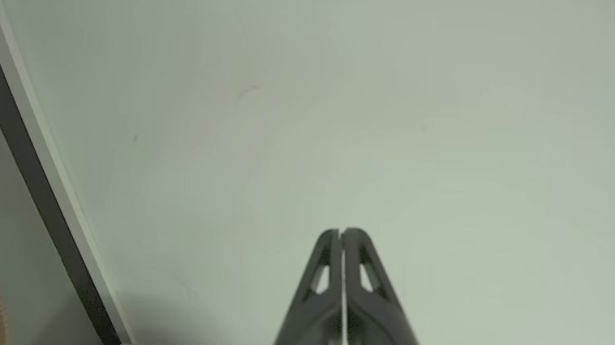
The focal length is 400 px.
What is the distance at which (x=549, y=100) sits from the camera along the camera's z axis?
0.53 m

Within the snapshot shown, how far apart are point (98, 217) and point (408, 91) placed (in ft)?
1.76

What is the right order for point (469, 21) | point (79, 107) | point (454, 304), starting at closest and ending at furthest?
1. point (469, 21)
2. point (79, 107)
3. point (454, 304)

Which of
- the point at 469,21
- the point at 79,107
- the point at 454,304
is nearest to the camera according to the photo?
the point at 469,21

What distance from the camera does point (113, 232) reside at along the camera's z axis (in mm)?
694

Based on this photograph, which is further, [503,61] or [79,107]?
[79,107]

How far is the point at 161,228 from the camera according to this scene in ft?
2.24

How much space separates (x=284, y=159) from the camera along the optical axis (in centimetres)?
60.3

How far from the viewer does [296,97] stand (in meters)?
0.56

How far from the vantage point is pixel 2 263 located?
0.60m

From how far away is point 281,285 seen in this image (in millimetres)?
720

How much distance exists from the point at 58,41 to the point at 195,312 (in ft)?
1.66

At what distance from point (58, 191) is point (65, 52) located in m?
0.22

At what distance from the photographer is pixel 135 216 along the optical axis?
675mm

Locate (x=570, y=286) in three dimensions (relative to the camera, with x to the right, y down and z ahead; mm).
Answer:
(474, 203, 665)

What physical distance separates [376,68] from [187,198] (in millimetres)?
354

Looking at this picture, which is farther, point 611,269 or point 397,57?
point 611,269

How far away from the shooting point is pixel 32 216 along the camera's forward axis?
26.12 inches

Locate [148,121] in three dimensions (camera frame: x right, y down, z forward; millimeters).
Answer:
(-225, -73, 593)

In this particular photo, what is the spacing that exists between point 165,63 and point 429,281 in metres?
0.55

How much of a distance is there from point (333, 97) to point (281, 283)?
35.7 centimetres

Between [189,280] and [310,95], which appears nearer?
[310,95]

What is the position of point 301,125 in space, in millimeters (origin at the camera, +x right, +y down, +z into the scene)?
(-7, -67, 577)
